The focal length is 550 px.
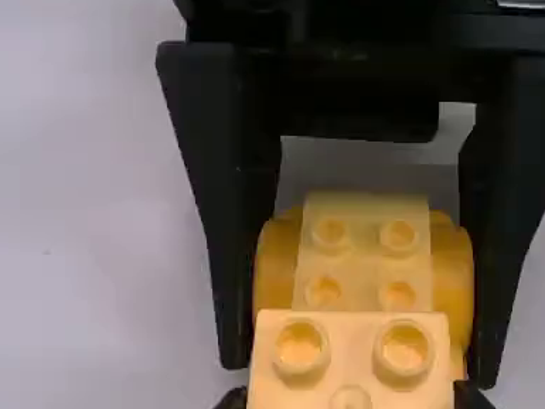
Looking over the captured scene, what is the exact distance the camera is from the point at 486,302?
125 mm

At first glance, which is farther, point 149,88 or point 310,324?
point 149,88

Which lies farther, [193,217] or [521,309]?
[193,217]

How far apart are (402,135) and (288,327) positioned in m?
0.101

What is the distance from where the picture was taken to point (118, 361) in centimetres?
16.5

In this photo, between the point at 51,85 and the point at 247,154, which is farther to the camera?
the point at 51,85

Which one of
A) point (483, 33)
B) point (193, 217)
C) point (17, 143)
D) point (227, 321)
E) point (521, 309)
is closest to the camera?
point (483, 33)

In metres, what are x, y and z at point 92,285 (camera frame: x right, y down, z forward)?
(-0.056, 0.025, 0.182)

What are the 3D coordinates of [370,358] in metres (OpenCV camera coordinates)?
(0.015, 0.024, 0.084)

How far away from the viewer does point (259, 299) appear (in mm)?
138

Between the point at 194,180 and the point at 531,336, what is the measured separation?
4.13 inches

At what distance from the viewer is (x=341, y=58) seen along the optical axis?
12.9cm

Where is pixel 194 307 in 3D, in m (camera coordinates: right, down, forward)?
(-0.023, 0.032, 0.172)

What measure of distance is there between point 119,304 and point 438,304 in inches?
3.90

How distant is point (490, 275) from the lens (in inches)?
4.87

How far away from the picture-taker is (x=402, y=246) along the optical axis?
121 millimetres

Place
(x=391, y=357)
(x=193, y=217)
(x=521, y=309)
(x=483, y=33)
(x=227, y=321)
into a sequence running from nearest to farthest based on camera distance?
(x=391, y=357) < (x=483, y=33) < (x=227, y=321) < (x=521, y=309) < (x=193, y=217)

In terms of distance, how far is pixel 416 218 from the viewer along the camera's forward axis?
0.417ft

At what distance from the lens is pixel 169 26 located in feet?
0.851

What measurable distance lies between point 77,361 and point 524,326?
131mm

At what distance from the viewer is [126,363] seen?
0.541 feet

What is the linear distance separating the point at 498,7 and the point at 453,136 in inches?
3.33

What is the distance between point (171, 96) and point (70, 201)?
0.300 ft
